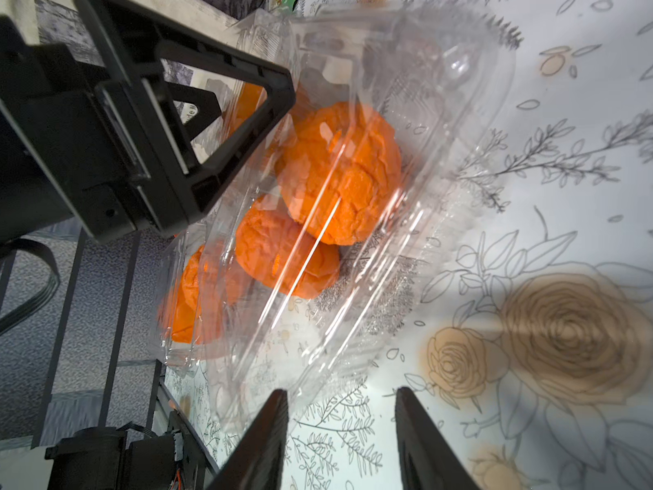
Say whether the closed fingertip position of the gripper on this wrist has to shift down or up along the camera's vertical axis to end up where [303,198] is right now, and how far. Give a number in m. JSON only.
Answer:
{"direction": "up", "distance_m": 0.072}

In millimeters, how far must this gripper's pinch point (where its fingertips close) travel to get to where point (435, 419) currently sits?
52

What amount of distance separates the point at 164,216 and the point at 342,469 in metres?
0.155

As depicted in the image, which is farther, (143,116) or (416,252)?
(416,252)

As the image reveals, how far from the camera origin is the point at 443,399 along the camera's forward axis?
0.116 meters

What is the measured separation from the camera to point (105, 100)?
0.086m

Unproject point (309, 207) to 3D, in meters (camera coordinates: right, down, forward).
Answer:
(-0.008, -0.016, 0.130)

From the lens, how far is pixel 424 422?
0.246 ft

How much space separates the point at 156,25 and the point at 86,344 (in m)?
0.705

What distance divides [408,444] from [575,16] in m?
0.151

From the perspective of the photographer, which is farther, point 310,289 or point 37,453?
point 37,453

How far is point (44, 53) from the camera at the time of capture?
0.088 m

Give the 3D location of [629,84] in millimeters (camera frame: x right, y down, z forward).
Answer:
(97, -48, 84)

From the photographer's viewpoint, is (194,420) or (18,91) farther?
(194,420)

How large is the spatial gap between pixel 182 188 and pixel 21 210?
0.064 metres

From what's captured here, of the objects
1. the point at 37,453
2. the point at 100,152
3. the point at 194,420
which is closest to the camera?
the point at 100,152

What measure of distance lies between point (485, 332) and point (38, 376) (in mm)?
763

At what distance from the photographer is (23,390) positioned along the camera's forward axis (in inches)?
20.45

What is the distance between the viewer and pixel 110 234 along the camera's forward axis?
0.103 m

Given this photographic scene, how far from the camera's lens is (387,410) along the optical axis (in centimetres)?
13.7

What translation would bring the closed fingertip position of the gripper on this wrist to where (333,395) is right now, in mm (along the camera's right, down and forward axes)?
(0, 36, 76)

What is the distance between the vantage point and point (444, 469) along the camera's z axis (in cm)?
6.0

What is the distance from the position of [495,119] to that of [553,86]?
21 mm

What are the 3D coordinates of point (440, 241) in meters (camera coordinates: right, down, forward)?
(0.055, -0.001, 0.129)

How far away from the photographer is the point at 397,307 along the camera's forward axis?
0.143 meters

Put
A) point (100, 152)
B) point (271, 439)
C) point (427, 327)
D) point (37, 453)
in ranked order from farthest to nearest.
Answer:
point (37, 453)
point (427, 327)
point (100, 152)
point (271, 439)

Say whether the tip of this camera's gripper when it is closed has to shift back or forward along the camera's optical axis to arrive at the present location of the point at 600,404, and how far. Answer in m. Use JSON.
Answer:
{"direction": "back", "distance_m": 0.017}
